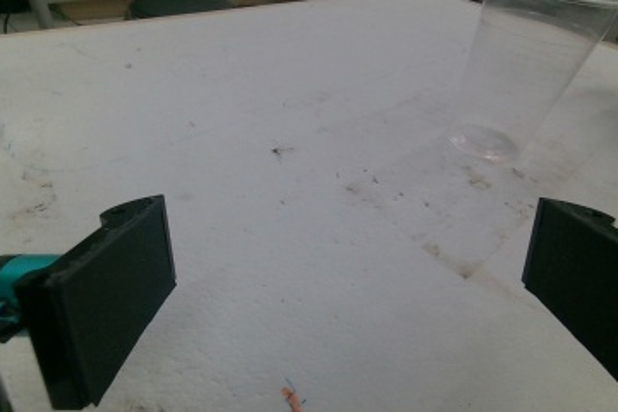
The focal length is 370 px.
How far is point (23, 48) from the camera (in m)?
0.284
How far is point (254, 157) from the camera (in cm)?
21.0
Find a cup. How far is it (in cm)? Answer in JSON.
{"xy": [538, 35], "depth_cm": 18.7}
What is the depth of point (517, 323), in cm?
14.6
